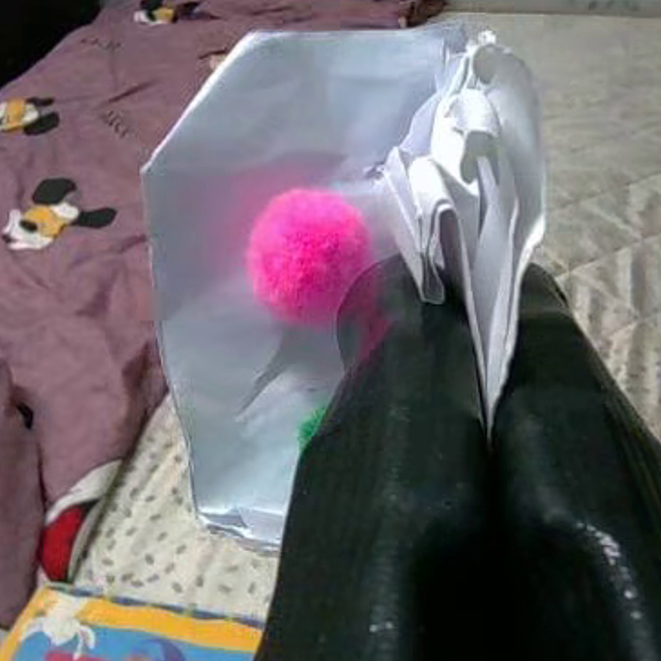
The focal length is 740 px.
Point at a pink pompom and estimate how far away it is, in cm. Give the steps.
Location: (305, 250)
Endpoints: (268, 305), (343, 198)
Size in the image = sqrt((343 - 268)**2 + (305 - 198)**2) = 131 px
Real size ~ 2.0 cm
Distance from the camera = focal length * real size / size in the image = 740 * 2.0 / 131 = 11.3 cm
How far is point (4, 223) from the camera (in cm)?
83.6
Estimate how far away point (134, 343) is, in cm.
64.0
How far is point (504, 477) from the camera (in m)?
0.062
